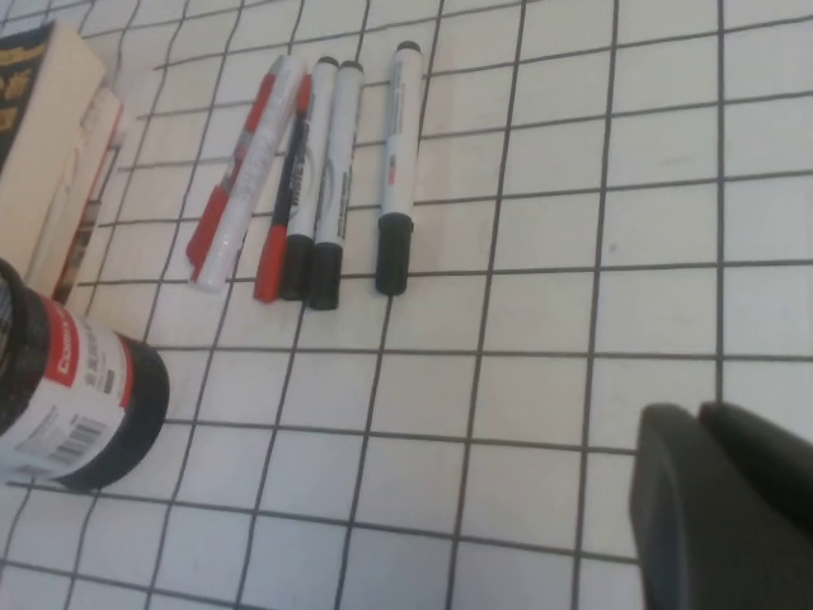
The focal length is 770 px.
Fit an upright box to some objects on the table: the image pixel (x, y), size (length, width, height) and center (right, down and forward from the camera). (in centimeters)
- black whiteboard marker: [395, 224]; [14.3, 1.6, 1.5]; [-0.2, -7.1, 38.9] cm

